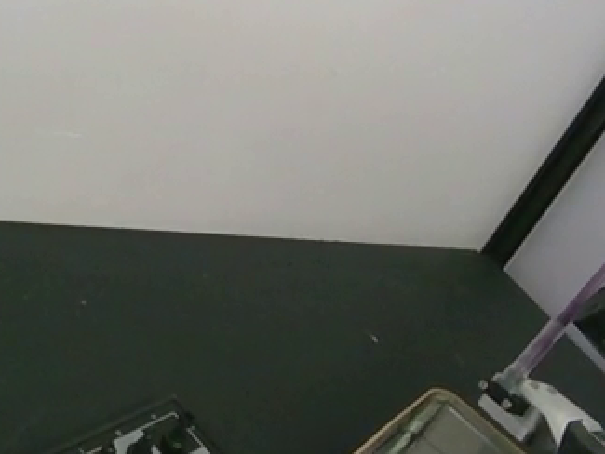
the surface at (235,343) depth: 627 millimeters
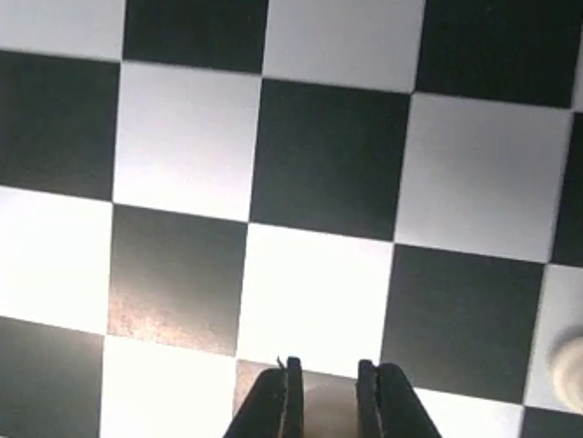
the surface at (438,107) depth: 136 millimeters
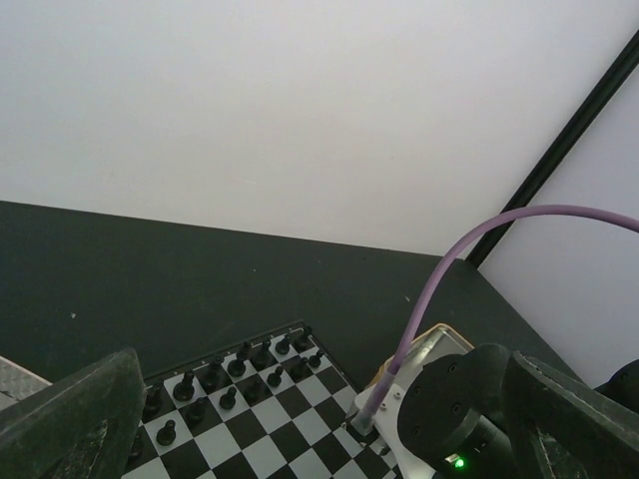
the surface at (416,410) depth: 208 millimeters
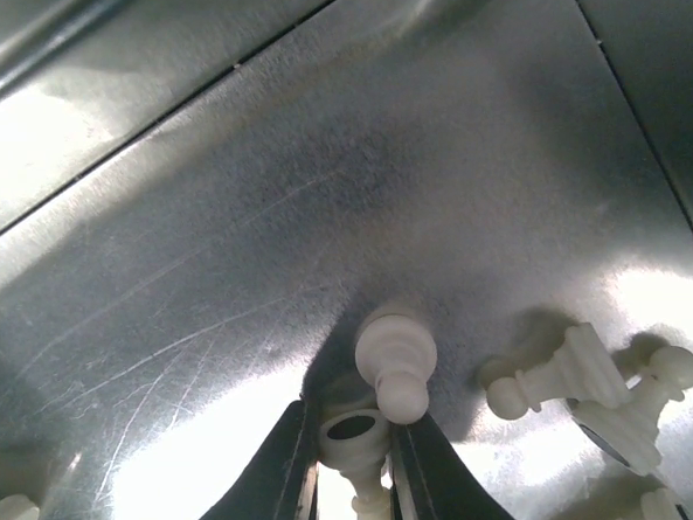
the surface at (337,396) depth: 97 millimeters
